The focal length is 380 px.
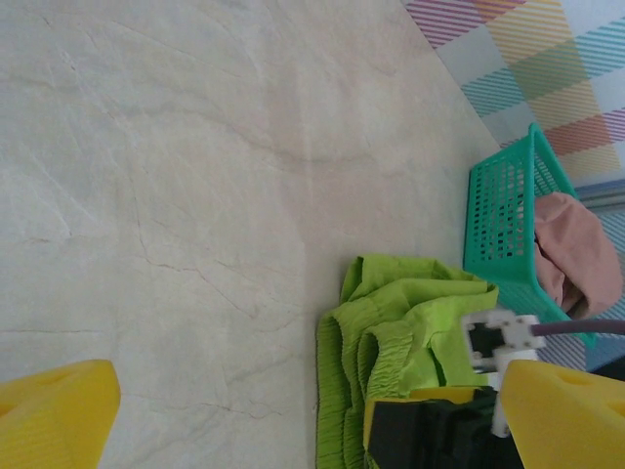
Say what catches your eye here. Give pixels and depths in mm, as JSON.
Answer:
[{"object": "green shorts", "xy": [391, 322], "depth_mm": 331}, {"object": "basket", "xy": [498, 225], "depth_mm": 535}, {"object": "pink shorts", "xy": [571, 244], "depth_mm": 586}]

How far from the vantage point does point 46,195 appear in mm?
212

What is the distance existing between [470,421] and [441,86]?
20.23 inches

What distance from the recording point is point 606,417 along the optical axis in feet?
0.210

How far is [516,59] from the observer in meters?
0.576

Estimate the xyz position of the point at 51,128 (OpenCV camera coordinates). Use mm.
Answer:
(-146, -61, 217)

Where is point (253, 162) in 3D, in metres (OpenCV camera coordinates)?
(-0.044, -0.060, 0.317)

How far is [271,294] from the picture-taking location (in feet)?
1.030

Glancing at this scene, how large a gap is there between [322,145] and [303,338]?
0.186 meters

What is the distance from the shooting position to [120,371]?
0.228 m

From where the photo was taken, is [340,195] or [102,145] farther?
[340,195]

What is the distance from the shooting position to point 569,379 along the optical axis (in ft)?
0.258

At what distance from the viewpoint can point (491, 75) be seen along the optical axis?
2.006 ft

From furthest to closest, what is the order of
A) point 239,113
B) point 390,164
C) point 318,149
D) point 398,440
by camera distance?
point 390,164
point 318,149
point 239,113
point 398,440

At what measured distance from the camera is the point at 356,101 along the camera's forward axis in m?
0.430

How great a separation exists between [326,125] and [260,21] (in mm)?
112

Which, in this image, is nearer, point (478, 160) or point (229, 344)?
point (229, 344)

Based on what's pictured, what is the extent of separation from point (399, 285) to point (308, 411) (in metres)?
0.140
